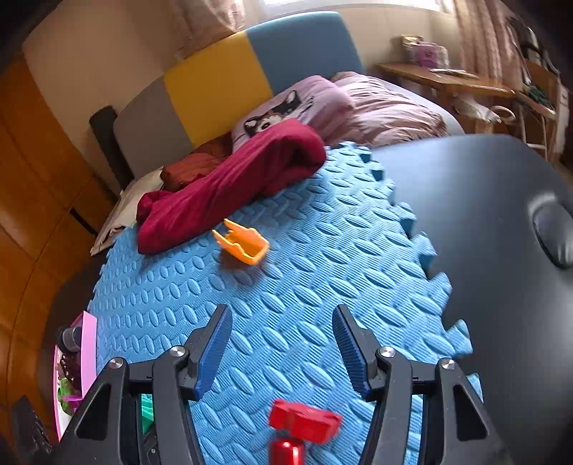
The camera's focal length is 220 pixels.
Query: I want to know how far the spot at pixel (288, 258) is from the camera. Answer in centimeters. Just the number.
Result: 21.8
Query: How far would I have to move to get from the spot at pixel (432, 342) to the spot at pixel (288, 258) in a straight line? Answer in centimeters. Just the number.
Result: 15.3
Query: Depth to the spot at pixel (137, 292), please. Answer in centimeters. Just the number.
Result: 27.3
Query: distance from camera to the spot at pixel (432, 342)? Answer in centimeters. Just the number.
Result: 12.5
Query: I'm trying to figure out if the spot at pixel (192, 357) or the spot at pixel (324, 344) is closer to the camera. Which?
Result: spot at pixel (192, 357)
Query: 9 centimetres: is the spot at pixel (288, 307) farther than that from the camera?
Result: yes
Query: Give me the depth of the spot at pixel (271, 356). Answer in centimeters. Just the number.
Result: 16.4
Query: how far is the spot at pixel (324, 344) from the spot at pixel (288, 307) in real life
Answer in centimeters. Just the number.
Result: 4.7
